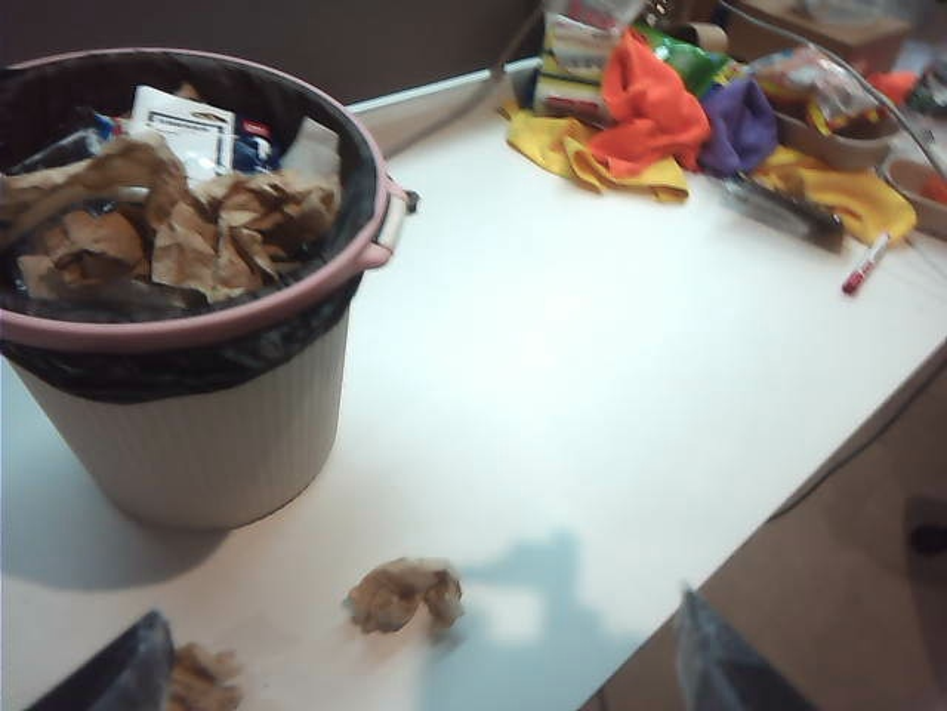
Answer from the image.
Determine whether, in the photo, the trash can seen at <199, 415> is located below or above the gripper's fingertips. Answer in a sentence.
The trash can seen at <199, 415> appears above the gripper's fingertips in the photo.
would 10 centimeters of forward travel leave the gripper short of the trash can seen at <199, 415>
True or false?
true
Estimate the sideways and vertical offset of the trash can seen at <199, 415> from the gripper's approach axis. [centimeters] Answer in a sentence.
To line the gripper up with the trash can seen at <199, 415> in its own frame, it should move 15.1 centimeters left and 12.9 centimeters down.
